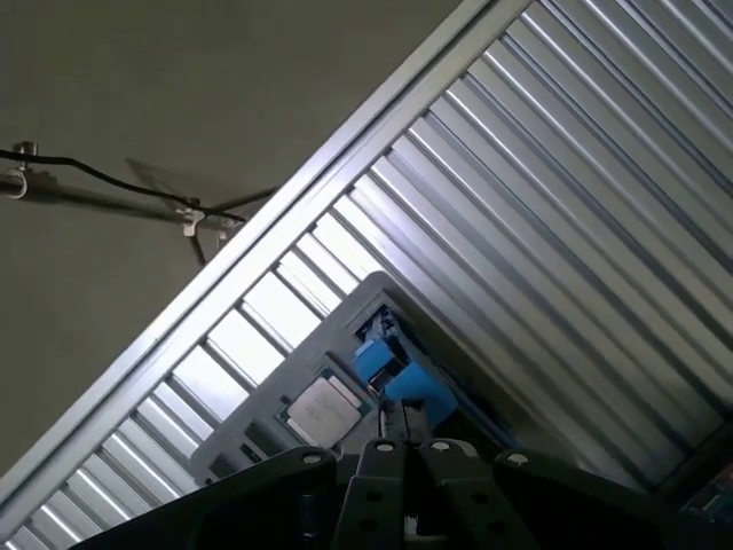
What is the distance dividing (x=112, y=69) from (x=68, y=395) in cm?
83.1

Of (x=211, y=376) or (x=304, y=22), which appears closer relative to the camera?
(x=211, y=376)

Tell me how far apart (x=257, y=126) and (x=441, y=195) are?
888 millimetres

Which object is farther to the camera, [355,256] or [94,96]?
[94,96]

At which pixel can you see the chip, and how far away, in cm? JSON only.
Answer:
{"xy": [322, 407], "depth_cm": 32.4}

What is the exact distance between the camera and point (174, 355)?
1.129 ft

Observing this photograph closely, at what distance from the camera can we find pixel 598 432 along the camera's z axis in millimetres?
341

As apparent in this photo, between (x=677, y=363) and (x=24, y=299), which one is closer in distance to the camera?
(x=677, y=363)

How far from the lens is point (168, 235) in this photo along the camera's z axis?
1.129 metres

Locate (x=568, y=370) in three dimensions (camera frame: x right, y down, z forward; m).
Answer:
(0.152, 0.067, 0.339)

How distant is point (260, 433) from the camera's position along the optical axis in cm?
33.5

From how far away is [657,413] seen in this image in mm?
339

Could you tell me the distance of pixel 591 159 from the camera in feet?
1.102

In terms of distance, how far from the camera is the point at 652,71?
1.093ft

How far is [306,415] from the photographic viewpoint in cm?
32.5

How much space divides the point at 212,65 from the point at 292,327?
100.4 cm

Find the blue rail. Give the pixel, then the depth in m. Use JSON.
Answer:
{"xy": [395, 374], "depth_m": 0.197}

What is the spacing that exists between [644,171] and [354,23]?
0.966 meters

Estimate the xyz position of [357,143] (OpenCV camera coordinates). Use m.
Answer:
(-0.006, -0.103, 0.341)
